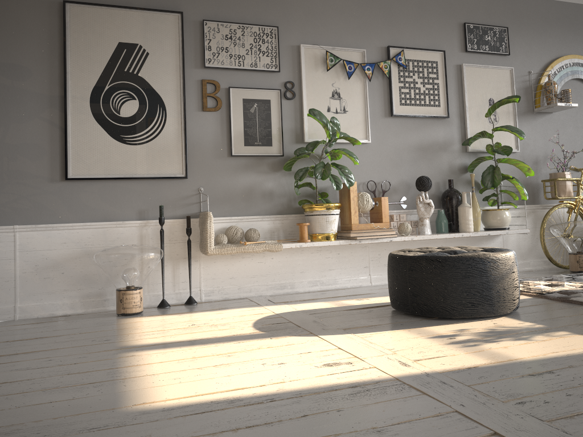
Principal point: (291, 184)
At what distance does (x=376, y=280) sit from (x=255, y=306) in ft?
3.99

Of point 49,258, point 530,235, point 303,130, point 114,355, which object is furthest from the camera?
point 530,235

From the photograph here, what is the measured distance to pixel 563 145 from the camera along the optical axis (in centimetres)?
468

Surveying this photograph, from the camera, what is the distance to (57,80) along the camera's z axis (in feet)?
11.2

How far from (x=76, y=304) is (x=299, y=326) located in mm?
1626

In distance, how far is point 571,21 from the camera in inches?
200

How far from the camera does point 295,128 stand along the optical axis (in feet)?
13.1

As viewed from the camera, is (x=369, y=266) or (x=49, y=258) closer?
(x=49, y=258)

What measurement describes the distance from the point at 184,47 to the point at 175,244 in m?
1.45

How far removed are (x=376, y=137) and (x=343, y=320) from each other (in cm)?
190

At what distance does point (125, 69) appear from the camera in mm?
3554

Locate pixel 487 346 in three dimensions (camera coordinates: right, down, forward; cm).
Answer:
(82, 68, 210)

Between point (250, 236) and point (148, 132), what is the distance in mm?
1039

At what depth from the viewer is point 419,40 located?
444 centimetres

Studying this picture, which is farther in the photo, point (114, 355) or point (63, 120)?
point (63, 120)

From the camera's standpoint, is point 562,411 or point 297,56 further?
point 297,56

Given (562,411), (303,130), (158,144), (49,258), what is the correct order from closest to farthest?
(562,411), (49,258), (158,144), (303,130)

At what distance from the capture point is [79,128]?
342cm

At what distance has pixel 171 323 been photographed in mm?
2863

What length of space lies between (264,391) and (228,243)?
210 cm

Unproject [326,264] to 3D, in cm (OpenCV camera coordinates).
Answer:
(28, 64, 397)

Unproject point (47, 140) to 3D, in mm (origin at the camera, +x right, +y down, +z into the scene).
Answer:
(-1633, -294, 3372)

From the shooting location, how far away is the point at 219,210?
12.2 ft
